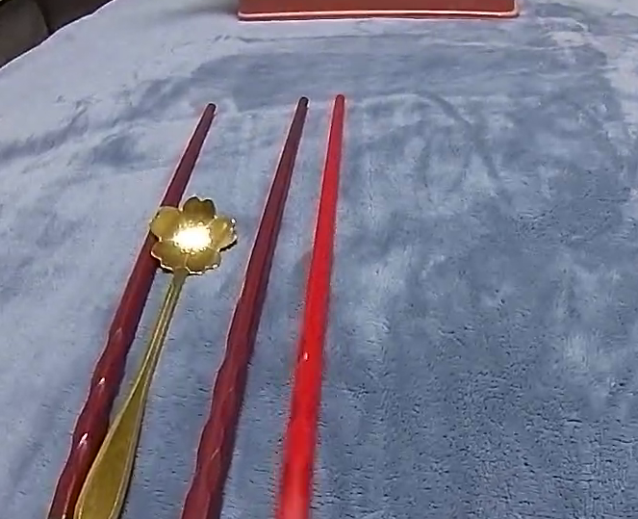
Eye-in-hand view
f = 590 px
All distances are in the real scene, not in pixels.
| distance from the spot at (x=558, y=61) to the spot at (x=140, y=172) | 8.4 in |
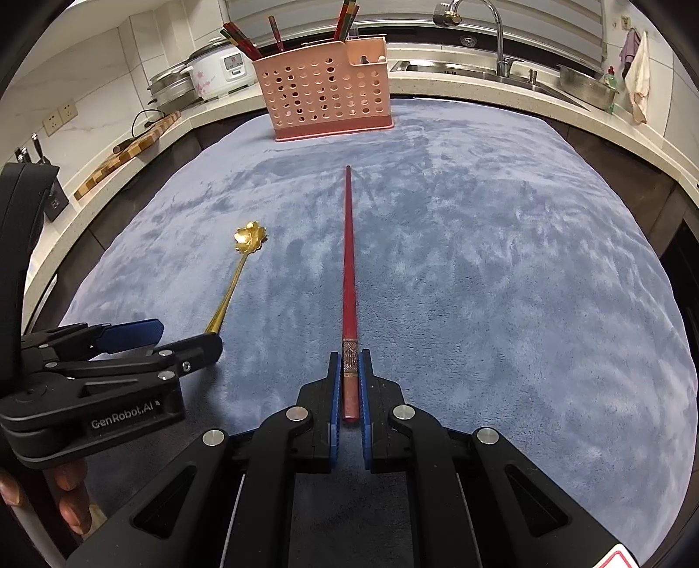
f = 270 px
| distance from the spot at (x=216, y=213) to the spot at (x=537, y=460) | 12.9 in |
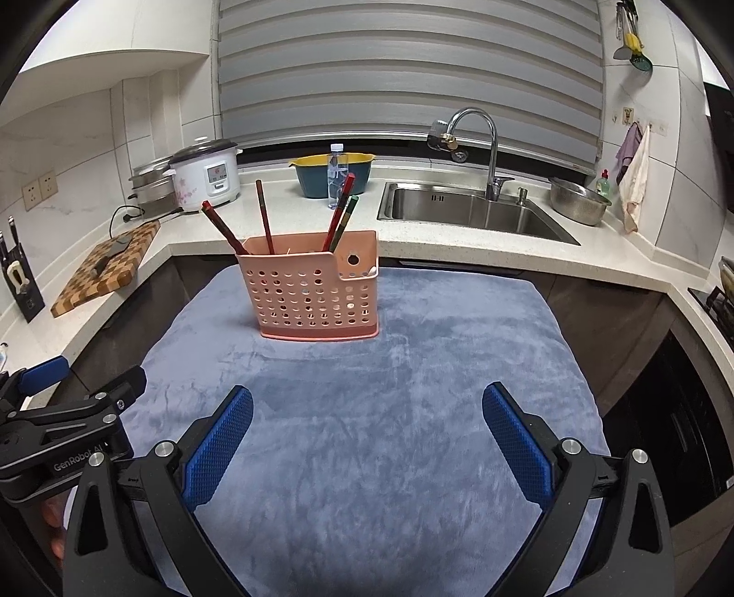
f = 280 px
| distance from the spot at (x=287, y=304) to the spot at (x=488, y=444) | 12.2 in |
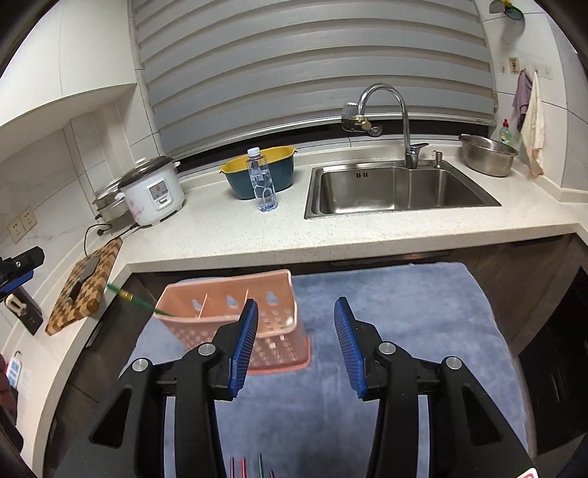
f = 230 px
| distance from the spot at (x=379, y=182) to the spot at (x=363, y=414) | 32.8 in |
